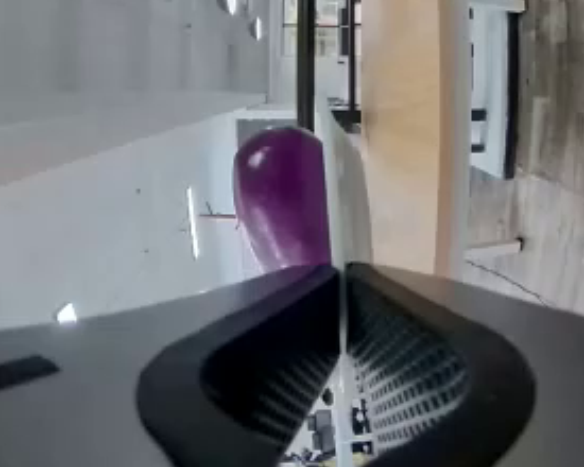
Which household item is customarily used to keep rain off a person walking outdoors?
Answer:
An umbrella
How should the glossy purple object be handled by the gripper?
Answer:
It should be grasped gently but securely around its body, as its smooth, rounded surface may slip.
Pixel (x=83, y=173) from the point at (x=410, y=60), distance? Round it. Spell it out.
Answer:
Three hundred ninety-four centimetres.
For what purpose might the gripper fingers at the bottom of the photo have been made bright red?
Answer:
The gripper fingers are not bright red; they are black and dark grey.
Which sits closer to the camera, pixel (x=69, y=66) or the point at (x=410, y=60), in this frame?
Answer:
The point at (x=410, y=60).
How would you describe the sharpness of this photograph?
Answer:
The photograph is rather soft and lacks fine detail, particularly in the background.
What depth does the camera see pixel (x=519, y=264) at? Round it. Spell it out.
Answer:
One hundred twenty-one centimetres.
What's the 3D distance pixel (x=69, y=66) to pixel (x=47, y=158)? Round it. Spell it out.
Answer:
Two hundred thirty-six centimetres.
